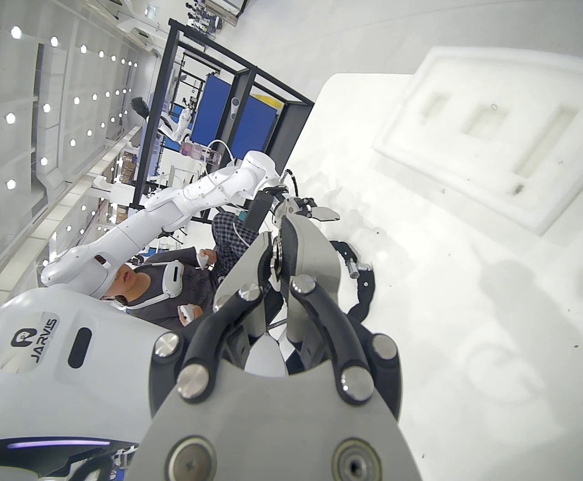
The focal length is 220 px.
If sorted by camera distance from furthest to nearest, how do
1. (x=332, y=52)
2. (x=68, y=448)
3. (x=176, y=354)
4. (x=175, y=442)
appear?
(x=332, y=52) → (x=68, y=448) → (x=176, y=354) → (x=175, y=442)

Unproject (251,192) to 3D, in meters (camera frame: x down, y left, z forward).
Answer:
(-0.094, 0.080, 0.522)

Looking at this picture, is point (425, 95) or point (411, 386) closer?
point (411, 386)

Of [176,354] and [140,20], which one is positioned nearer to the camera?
[176,354]

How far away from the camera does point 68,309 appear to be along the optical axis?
1.118 ft

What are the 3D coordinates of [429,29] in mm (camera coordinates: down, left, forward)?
(-1043, -751, 1016)

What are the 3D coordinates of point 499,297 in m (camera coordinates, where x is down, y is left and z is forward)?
(0.088, -0.291, 0.272)

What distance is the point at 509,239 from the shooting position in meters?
0.274

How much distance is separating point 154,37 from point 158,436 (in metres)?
7.258

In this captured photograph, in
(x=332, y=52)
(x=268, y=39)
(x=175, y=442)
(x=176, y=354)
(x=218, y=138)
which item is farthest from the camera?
(x=268, y=39)

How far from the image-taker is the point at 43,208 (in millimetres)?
4070

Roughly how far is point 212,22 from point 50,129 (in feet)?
12.381

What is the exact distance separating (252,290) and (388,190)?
1.434ft

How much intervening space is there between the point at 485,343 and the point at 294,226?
0.350 metres

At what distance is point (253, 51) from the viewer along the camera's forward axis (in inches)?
124.68

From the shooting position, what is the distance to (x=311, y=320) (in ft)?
0.257

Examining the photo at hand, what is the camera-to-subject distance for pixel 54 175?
164.41 inches

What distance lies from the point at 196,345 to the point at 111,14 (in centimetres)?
756.6

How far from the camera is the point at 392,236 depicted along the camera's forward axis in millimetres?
419

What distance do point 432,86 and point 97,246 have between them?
30.42 inches

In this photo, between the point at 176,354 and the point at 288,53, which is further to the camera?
the point at 288,53

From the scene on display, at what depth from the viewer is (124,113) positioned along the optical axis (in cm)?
512.9

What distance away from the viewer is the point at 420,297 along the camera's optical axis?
0.357 m
